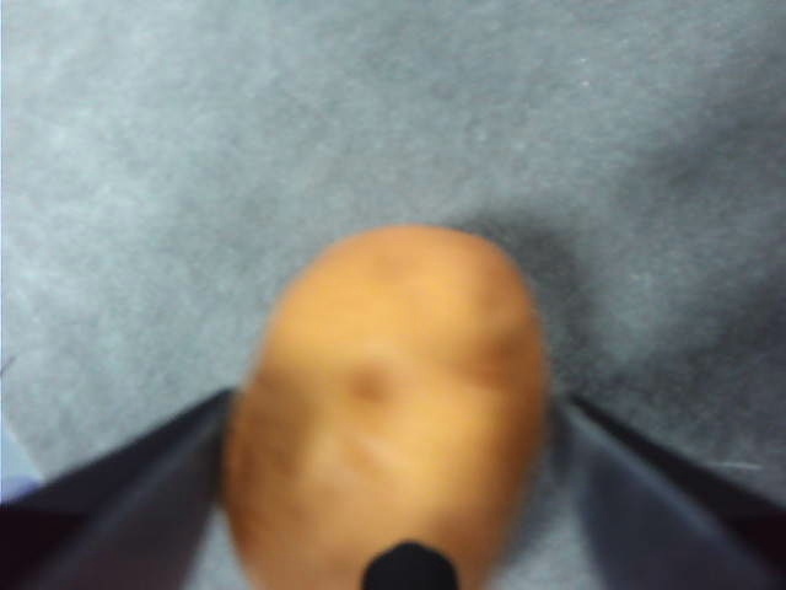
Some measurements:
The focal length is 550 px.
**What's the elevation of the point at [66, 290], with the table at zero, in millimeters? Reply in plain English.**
Measured up from the table, the point at [66, 290] is at 0 millimeters.

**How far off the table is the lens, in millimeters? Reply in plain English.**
The camera is 136 millimeters above the table.

